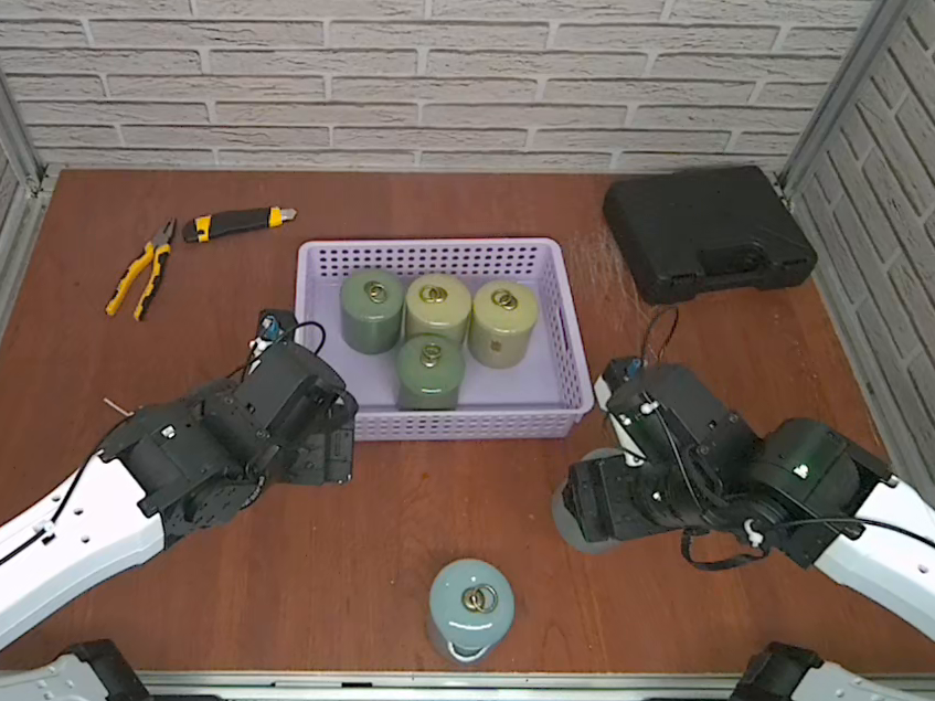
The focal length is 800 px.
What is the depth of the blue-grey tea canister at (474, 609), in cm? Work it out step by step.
Real size ≈ 8.1 cm
Edges: (431, 609), (517, 609)
Size in the image = 517 − 431 = 86 px
Depth = focal length × real size ÷ size in the image = 800 × 8.1 ÷ 86 = 75.3 cm
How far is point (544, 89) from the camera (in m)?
1.154
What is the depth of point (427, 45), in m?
1.093
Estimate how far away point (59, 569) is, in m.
0.461
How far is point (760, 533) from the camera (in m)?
0.511
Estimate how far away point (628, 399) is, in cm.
58.0
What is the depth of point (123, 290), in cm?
107.3
